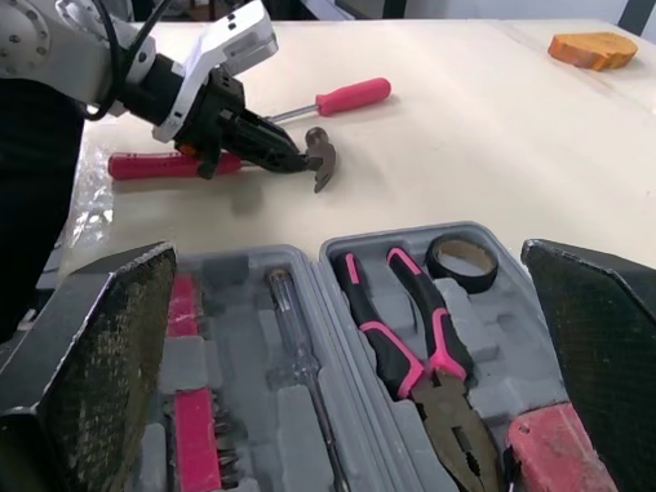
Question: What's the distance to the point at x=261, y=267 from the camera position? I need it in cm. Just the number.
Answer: 29.7

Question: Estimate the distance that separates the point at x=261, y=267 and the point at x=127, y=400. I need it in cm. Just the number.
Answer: 22.5

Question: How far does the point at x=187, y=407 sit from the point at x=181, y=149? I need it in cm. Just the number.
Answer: 20.6

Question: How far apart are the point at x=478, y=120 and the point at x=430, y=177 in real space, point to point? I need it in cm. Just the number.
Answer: 12.6

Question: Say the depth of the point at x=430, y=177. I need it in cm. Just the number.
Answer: 40.8

